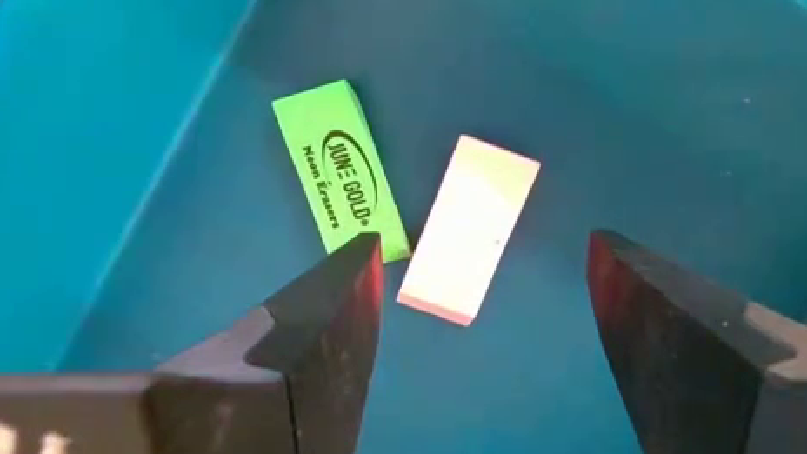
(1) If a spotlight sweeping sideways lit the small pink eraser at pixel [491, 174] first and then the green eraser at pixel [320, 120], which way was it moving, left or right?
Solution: left
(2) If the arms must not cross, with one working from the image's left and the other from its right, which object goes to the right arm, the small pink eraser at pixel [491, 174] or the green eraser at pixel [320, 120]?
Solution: the small pink eraser
